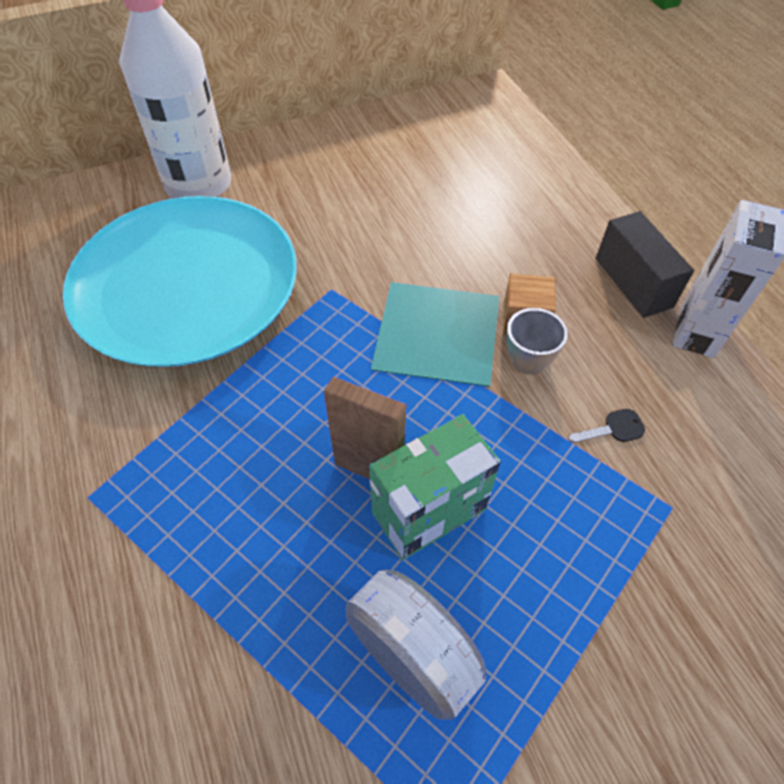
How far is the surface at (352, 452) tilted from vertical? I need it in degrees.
~0 degrees
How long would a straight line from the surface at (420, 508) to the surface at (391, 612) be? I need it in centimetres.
~6.5 centimetres
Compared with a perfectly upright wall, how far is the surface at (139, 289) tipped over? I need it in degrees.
~90 degrees
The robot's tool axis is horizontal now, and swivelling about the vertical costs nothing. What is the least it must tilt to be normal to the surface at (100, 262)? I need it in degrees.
~61 degrees
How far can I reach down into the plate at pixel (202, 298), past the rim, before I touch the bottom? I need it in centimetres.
~1.8 centimetres
